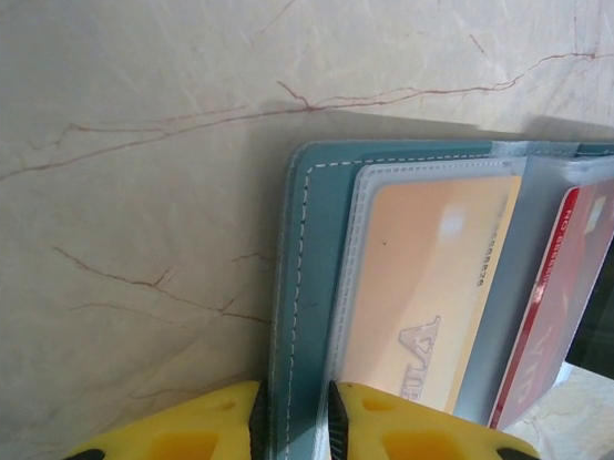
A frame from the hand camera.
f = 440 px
Fingertips to the red credit card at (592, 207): how far in centimeters?
=> 10.1
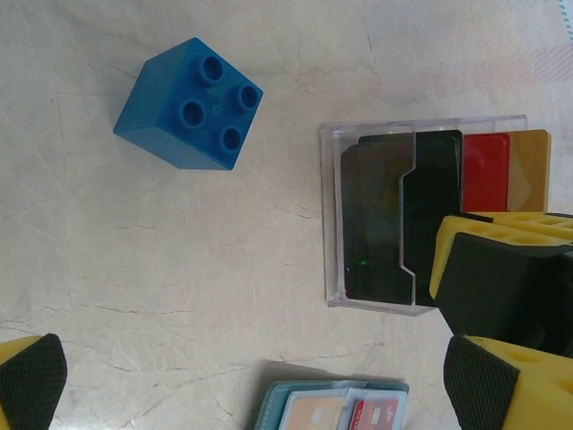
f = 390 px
Fingertips to the tan credit card at (312, 419): how far in centimeters?
=> 15.1
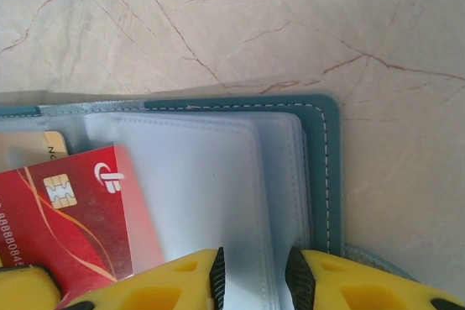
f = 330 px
Fingertips to the red card: how far in centimeters?
=> 6.8
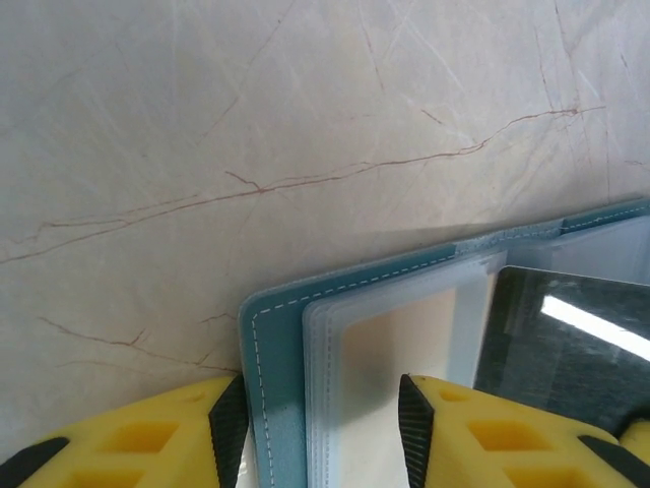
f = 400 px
Fingertips to the stitched teal wallet: how far in centimeters?
=> 2.5
